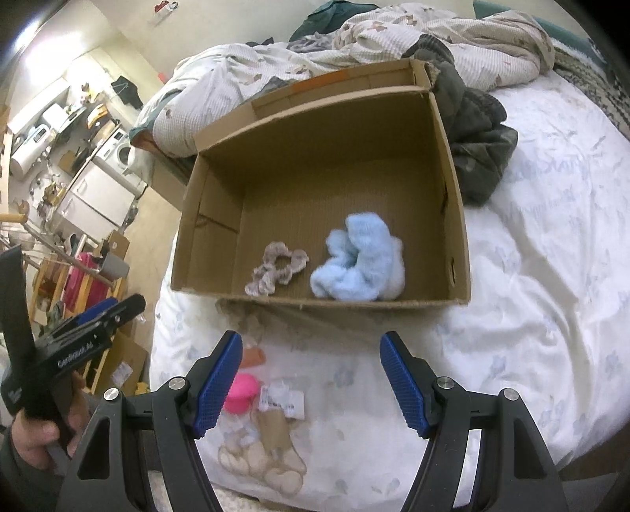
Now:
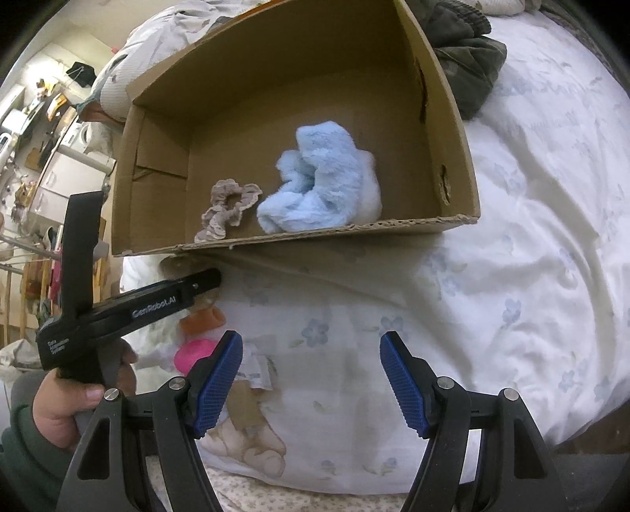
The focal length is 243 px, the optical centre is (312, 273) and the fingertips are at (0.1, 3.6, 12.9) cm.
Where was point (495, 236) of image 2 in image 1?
[489, 308]
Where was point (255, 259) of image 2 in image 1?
[300, 314]
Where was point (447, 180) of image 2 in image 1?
[455, 268]
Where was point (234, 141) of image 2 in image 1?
[285, 209]
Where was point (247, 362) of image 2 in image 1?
[284, 395]
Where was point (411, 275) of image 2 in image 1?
[422, 337]
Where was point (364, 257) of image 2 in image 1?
[388, 321]
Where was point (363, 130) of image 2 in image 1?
[394, 217]
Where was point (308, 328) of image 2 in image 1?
[337, 373]
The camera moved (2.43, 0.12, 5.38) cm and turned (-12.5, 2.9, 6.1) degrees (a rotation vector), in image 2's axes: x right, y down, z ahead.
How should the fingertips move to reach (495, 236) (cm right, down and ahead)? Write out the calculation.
In image 1: (489, 308)
Lens distortion: too large to triangulate
Depth ≈ 13.7 cm
Right of the camera ≈ 13.2 cm
Down from the camera ≈ -2.6 cm
From the fingertips = (right, down, depth) - fingertips = (13.2, -2.6, 13.7) - (0.1, 3.6, 12.9) = (13.1, -6.2, 0.8) cm
Between the fingers? no
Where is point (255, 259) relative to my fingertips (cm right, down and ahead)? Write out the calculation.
In image 1: (300, 314)
Lens distortion: small
With the camera's turn undone = (300, 314) rotated by (12.5, -2.9, -6.1) degrees = (289, 262)
Disparity in x = 289 - 255 = 34 px
Pixels from centre = 289 - 312 = -23 px
Depth = (focal length × move right - pixels from centre × move ahead) / disparity = (243 × 2.43 - (-23) × 5.38) / 34 = (590.49 - (-123.74)) / 34 = 714.23 / 34 = 21.0 cm
Right of the camera ≈ -5.1 cm
Down from the camera ≈ -1.2 cm
From the fingertips = (right, down, depth) - fingertips = (-5.1, -1.2, 21.0) - (0.1, 3.6, 12.9) = (-5.2, -4.8, 8.1) cm
Between the fingers? no
